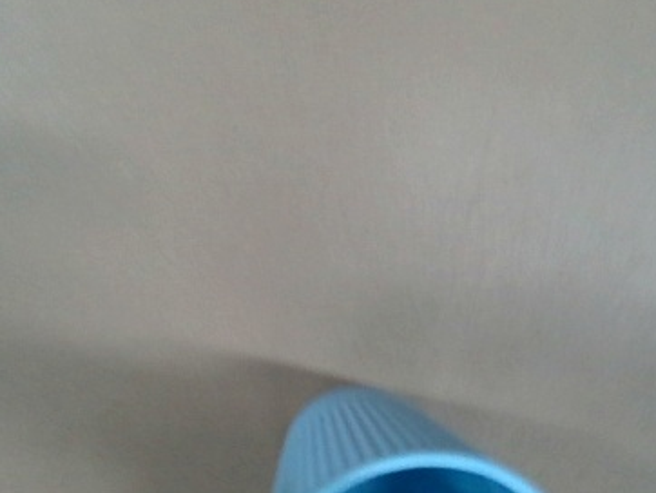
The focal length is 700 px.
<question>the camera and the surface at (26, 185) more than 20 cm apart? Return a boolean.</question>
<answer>true</answer>
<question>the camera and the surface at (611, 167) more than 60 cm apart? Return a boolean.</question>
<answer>false</answer>
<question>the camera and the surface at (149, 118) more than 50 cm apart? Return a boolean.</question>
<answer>false</answer>
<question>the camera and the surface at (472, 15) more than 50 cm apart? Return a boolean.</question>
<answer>false</answer>
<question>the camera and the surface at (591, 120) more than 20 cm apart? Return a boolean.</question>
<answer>true</answer>
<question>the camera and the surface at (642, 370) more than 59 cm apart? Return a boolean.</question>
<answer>false</answer>
